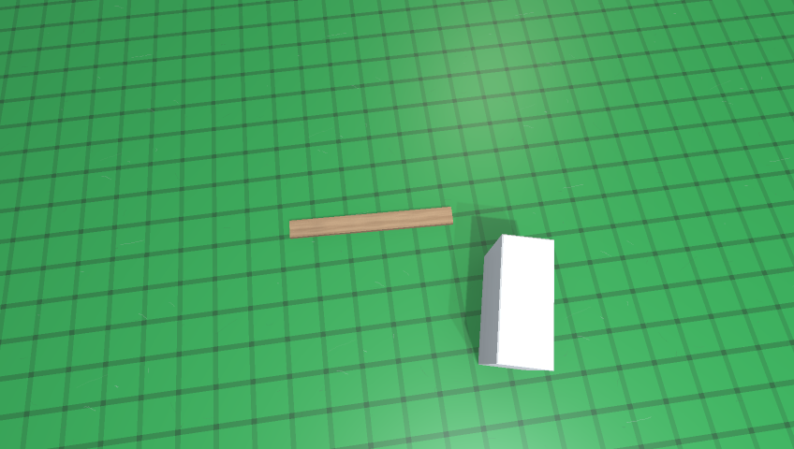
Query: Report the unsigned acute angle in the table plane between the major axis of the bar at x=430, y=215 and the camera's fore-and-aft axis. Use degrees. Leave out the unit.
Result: 84
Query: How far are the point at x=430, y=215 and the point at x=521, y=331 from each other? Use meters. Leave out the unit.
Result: 0.108
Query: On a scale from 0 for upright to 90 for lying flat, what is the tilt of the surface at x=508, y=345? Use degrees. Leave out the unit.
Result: 90
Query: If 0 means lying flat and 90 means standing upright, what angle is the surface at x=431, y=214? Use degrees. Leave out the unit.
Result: 0
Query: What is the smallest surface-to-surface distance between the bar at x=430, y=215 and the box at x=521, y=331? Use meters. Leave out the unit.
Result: 0.032
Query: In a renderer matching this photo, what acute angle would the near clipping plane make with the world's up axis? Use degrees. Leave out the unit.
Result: 72
